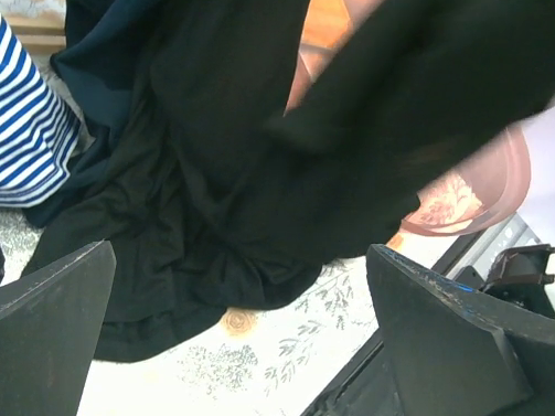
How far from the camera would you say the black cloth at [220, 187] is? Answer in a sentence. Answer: The photo places the black cloth at [220, 187] at a depth of 39.9 centimetres.
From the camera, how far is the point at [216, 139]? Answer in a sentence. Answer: Measured from the camera, the point at [216, 139] is 36.7 centimetres away.
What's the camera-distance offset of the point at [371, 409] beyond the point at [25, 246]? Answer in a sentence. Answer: Seen from the camera, the point at [371, 409] lies further off than the point at [25, 246] by about 10.0 centimetres.
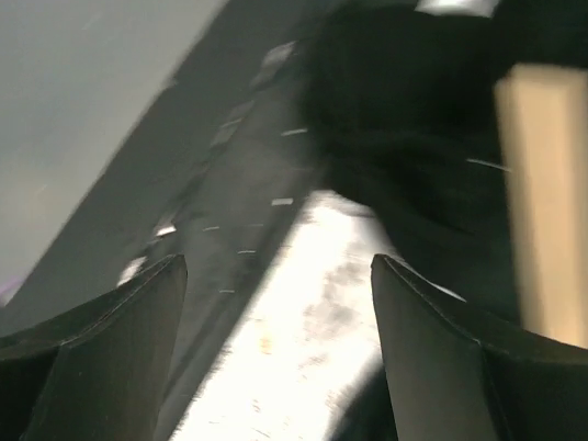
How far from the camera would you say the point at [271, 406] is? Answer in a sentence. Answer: The photo places the point at [271, 406] at a depth of 27.9 centimetres.
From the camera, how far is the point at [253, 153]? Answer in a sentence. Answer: Measured from the camera, the point at [253, 153] is 29.7 centimetres away.
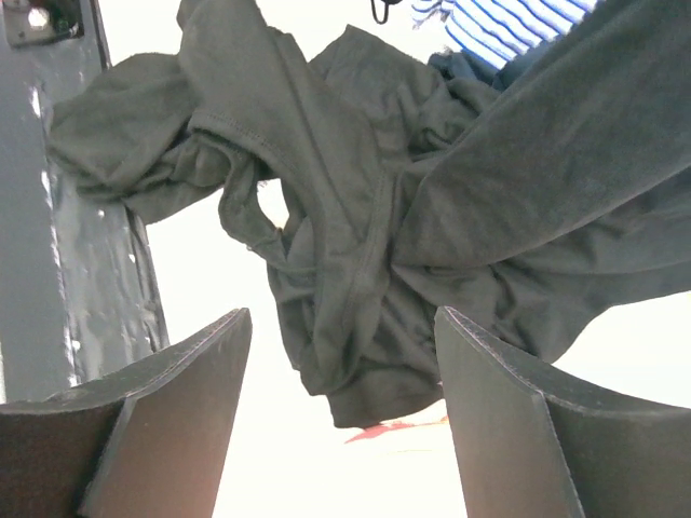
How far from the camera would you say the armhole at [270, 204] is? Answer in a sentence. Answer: The photo places the armhole at [270, 204] at a depth of 36.5 centimetres.
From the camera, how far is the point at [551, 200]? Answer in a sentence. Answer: Measured from the camera, the point at [551, 200] is 20.2 centimetres away.
